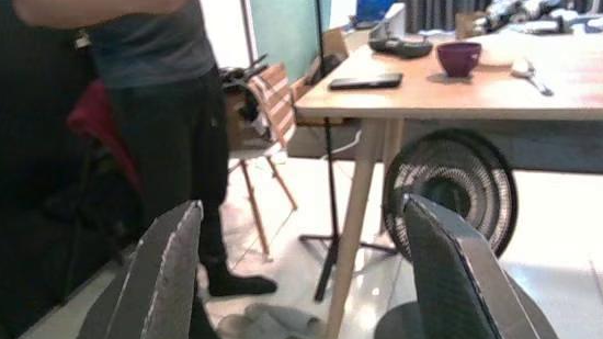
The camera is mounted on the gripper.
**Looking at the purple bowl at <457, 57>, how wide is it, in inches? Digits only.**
3.0

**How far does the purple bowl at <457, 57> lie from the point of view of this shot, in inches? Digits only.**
35.7

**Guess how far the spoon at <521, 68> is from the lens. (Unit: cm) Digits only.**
88.7

